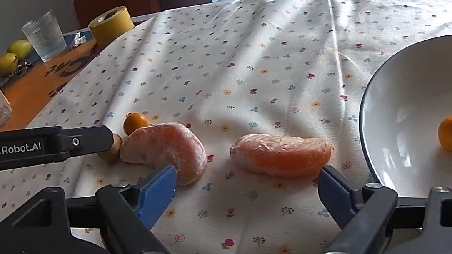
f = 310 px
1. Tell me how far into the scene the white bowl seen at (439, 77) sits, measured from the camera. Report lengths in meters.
0.219 meters
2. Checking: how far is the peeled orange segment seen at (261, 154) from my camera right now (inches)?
8.2 inches
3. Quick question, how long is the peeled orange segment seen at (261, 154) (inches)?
2.8 inches
